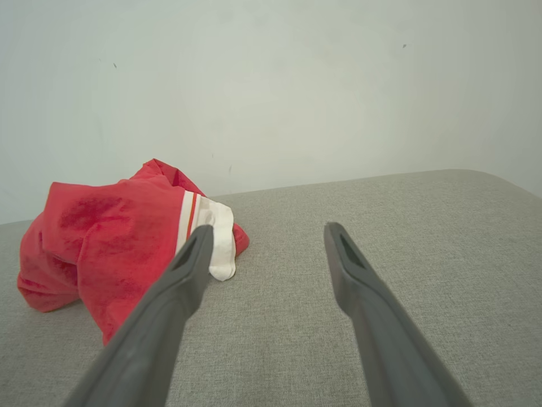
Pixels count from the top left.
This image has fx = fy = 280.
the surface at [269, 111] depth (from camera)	60.8 centimeters
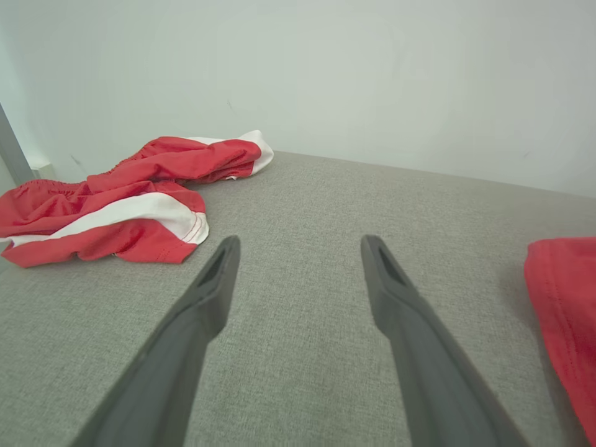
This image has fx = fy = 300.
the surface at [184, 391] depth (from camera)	6.7 centimeters
